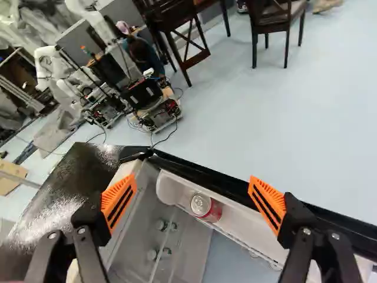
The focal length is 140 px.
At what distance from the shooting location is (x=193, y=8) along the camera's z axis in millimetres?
1411

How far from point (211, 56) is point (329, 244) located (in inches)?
107.83

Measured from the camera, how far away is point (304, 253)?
3.48 inches

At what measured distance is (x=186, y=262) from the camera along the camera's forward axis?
2.395ft

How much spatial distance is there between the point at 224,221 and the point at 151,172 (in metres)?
0.237

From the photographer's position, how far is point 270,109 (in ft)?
4.215

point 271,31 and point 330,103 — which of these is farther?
point 271,31

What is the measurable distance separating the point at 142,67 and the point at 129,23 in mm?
1793

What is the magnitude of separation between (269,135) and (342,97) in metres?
0.635

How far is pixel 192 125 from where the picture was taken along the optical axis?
1.568 metres

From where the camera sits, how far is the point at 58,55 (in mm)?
1651

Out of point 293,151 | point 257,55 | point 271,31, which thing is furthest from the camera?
point 257,55

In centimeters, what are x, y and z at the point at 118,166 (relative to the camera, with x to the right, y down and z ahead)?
(-20.2, 5.1, 37.1)

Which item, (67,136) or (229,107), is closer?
(229,107)

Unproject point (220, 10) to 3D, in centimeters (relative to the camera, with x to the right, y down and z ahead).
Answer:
(56.3, -297.7, 302.2)

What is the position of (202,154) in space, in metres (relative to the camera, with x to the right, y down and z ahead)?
(0.077, 0.065, 1.304)

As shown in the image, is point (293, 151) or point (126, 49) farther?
point (126, 49)

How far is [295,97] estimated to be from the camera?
4.126 ft

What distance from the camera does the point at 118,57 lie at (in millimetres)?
1324

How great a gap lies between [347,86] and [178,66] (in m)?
2.386

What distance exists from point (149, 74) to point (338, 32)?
2164mm

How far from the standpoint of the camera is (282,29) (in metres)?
1.297

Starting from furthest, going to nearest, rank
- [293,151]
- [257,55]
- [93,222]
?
[257,55]
[293,151]
[93,222]
